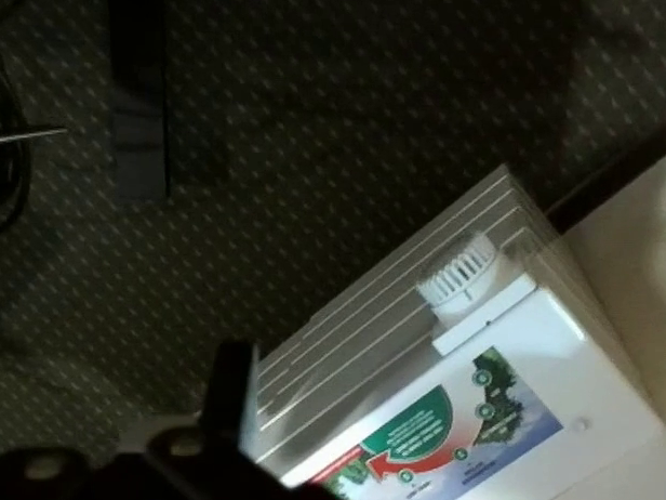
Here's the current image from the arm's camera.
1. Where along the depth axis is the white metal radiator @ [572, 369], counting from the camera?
20.7 inches
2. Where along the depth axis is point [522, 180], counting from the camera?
44.1 inches
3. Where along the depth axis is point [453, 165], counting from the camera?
44.5 inches
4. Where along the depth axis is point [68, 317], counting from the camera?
51.5 inches
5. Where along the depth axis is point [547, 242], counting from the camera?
28.3 inches
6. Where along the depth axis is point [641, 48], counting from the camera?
41.4 inches
